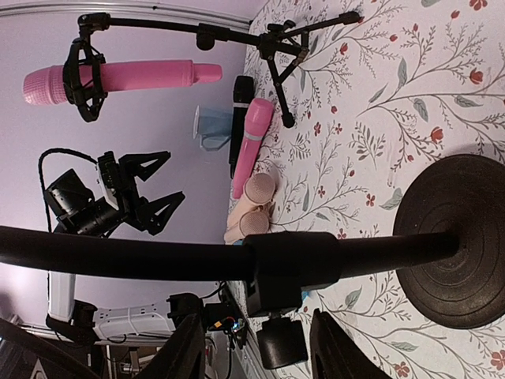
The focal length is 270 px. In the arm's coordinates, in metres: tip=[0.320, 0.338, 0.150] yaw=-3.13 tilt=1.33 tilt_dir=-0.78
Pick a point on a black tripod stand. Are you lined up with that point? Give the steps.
Black tripod stand: at (269, 43)
Spot straight below the gripper: (444, 287)
Gap right in the image ≈ -0.114 m
Gap up in the image ≈ 0.292 m
Image right, in the arm's axes = (cos(yaw), sin(yaw)) = (cos(-3.13), sin(-3.13)) = (-1.000, -0.012)
Image up, in the arm's axes = (-sin(yaw), cos(yaw)) = (0.012, -1.000)
Move = gap right × image right + gap up × image up = -0.114 × (-1.000, -0.012) + 0.292 × (0.012, -1.000) = (0.118, -0.291) m
New position = tip + move = (0.320, 0.338) + (0.118, -0.291) = (0.438, 0.047) m
Distance to move = √(0.118² + (-0.291)²) = 0.314 m
Lined up (within 0.02 m)? 0.314 ≥ 0.02, so no
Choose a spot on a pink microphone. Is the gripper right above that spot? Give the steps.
Pink microphone: at (258, 116)
Spot straight below the gripper: (444, 287)
Gap right in the image ≈ -0.260 m
Gap up in the image ≈ 0.275 m
Image right, in the arm's axes = (cos(yaw), sin(yaw)) = (cos(-3.13), sin(-3.13)) = (-1.000, -0.012)
Image up, in the arm's axes = (-sin(yaw), cos(yaw)) = (0.012, -1.000)
Move = gap right × image right + gap up × image up = -0.260 × (-1.000, -0.012) + 0.275 × (0.012, -1.000) = (0.263, -0.272) m
New position = tip + move = (0.320, 0.338) + (0.263, -0.272) = (0.583, 0.066) m
Distance to move = √(0.263² + (-0.272)²) = 0.378 m
Lined up (within 0.02 m)? 0.378 ≥ 0.02, so no
